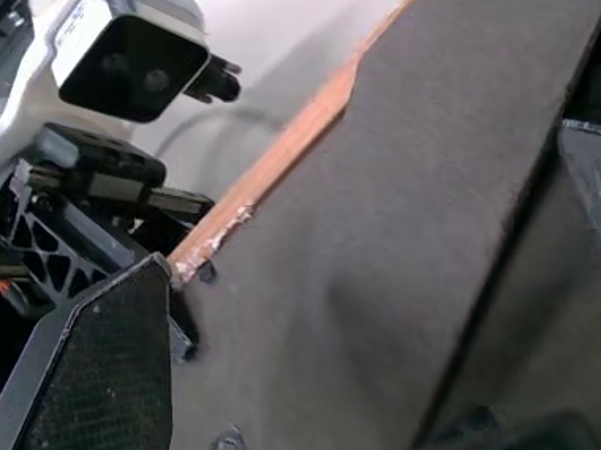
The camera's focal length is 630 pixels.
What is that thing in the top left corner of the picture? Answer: It's a white piece of equipment with a glossy black front panel, which looks like part of a robot or a camera housing.
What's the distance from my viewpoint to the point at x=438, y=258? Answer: It's 12.4 centimetres away.
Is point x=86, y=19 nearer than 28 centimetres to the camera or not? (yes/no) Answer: Yes.
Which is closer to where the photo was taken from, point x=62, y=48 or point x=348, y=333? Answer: Pretty sure it's point x=348, y=333.
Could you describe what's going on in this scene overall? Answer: This is a tilted close-up of a flat dark grey surface with a worn, reddish-brown edge running diagonally across the view. White and black robotic equipment sits at the upper left, and a dark, textured gripper finger pokes in at the lower left. A dark gap runs down the right side, with another grey surface beyond it.
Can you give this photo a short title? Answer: Robot Hardware Beside a Worn Grey Surface
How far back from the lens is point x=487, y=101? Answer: Roughly 12.0 centimetres.
